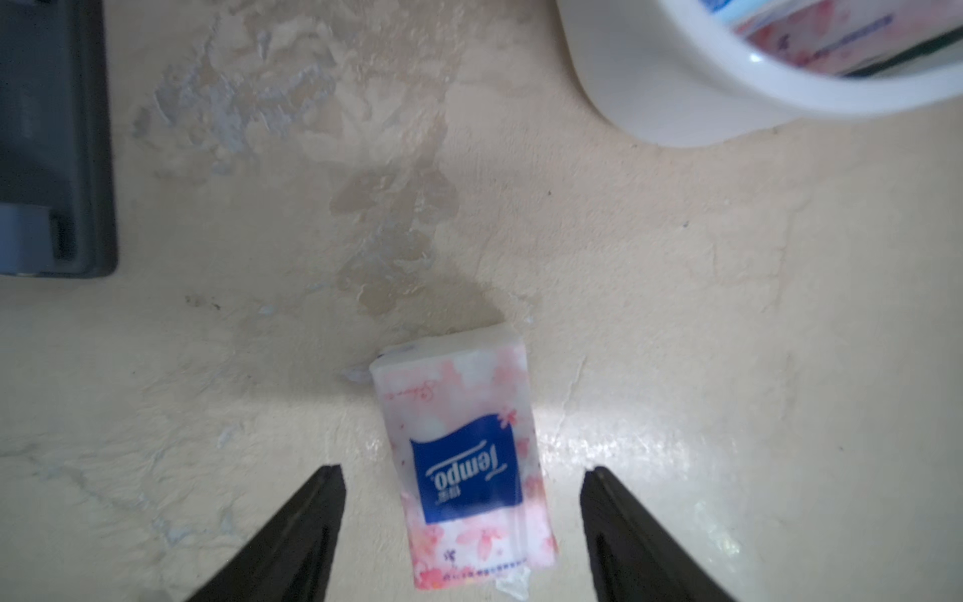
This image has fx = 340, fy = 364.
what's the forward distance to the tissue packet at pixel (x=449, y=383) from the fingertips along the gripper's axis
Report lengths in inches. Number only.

0.7

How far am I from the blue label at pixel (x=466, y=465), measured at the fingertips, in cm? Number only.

1.0

